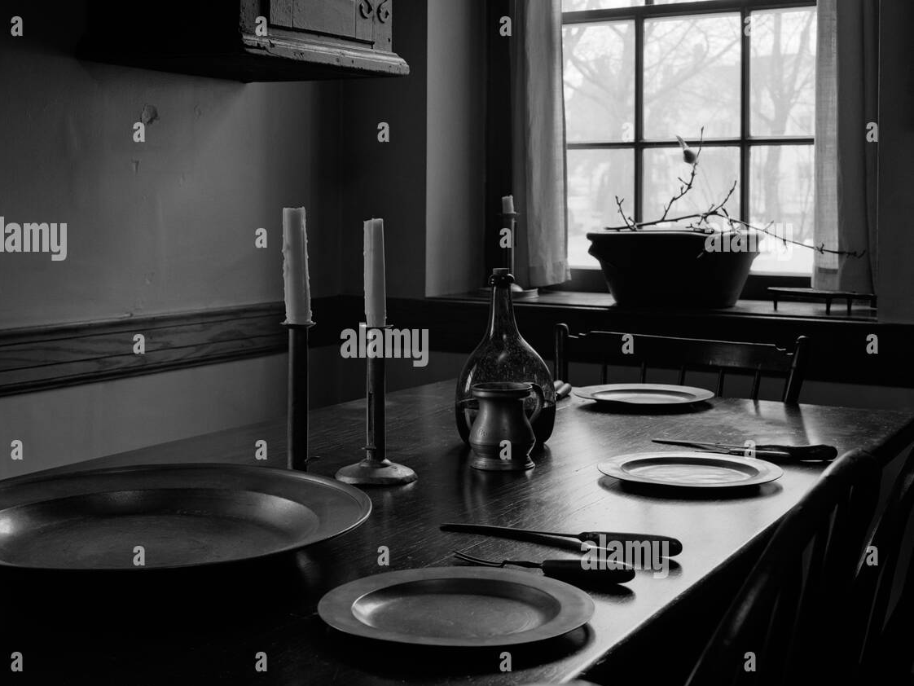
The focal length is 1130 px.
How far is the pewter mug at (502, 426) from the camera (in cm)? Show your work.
Endpoints: (501, 382), (501, 471)
Actual size ~ 13.2 cm
Size in pixels = 471 - 382 = 89 px
Depth = focal length * actual size / size in pixels = 1130 * 13.2 / 89 = 167.6 cm
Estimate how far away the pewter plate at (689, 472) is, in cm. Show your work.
Endpoints: (599, 469), (781, 469)
Actual size ~ 26.7 cm
Size in pixels = 781 - 599 = 182 px
Depth = focal length * actual size / size in pixels = 1130 * 26.7 / 182 = 165.8 cm
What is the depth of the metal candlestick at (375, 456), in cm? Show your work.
Endpoints: (382, 329), (348, 484)
Actual size ~ 22.5 cm
Size in pixels = sqrt((382 - 348)**2 + (484 - 329)**2) = 159 px
Depth = focal length * actual size / size in pixels = 1130 * 22.5 / 159 = 159.9 cm
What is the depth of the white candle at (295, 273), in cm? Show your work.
Endpoints: (292, 207), (299, 325)
Actual size ~ 15.1 cm
Size in pixels = sqrt((299 - 292)**2 + (325 - 207)**2) = 118 px
Depth = focal length * actual size / size in pixels = 1130 * 15.1 / 118 = 144.6 cm
